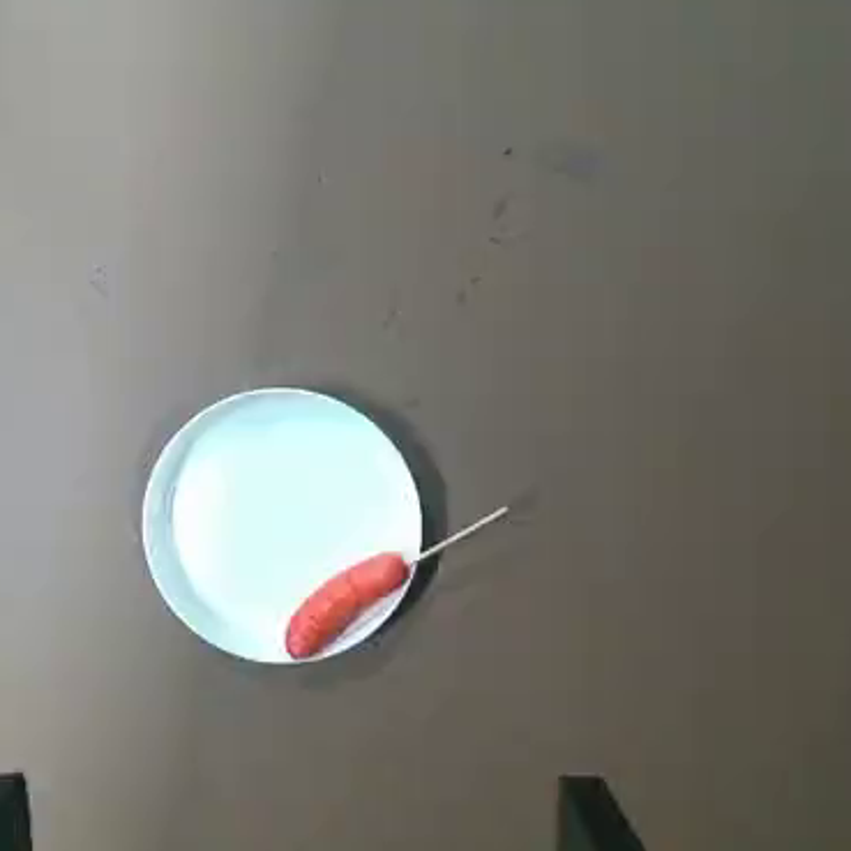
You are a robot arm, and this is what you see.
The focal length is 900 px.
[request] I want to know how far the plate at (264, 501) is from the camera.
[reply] 59.3 centimeters
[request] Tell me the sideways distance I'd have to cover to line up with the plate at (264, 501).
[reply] 4.9 centimeters left
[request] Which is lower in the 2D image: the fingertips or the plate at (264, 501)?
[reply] the fingertips
